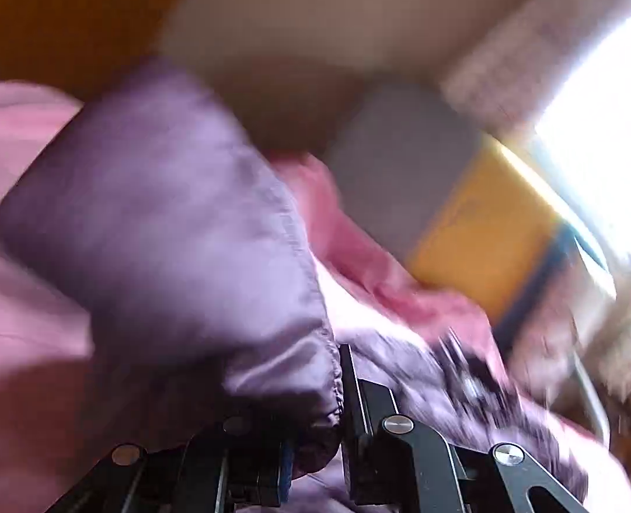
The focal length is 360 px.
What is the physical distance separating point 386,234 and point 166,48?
110.7 cm

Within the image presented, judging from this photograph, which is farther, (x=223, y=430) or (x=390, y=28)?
(x=390, y=28)

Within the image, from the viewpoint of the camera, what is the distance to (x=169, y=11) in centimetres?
101.1

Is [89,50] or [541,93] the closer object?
[89,50]

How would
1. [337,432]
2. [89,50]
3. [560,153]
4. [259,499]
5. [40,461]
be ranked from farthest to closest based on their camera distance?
1. [560,153]
2. [89,50]
3. [40,461]
4. [337,432]
5. [259,499]

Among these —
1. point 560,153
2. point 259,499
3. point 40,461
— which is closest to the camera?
point 259,499

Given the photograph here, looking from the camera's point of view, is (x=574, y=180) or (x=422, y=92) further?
(x=574, y=180)

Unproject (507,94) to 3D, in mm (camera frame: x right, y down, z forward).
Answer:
(634, -543, 986)

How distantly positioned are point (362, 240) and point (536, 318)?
2.141ft

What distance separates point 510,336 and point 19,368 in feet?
4.16

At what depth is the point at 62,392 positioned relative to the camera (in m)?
0.19

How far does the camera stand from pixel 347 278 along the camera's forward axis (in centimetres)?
95.7

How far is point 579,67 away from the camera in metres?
0.87

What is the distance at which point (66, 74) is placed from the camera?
77.6 cm

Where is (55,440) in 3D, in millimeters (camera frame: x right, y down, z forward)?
(-168, 116, 164)

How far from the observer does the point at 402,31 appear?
103.7 cm

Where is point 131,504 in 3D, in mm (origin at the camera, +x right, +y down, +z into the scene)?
(-35, 47, 50)

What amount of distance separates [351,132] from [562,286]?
0.84 meters

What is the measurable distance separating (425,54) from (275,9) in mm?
548

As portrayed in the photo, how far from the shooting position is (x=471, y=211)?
1.01 metres

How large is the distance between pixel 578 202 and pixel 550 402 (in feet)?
2.76

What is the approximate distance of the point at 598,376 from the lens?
1477mm

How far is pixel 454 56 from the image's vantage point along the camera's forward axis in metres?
1.04
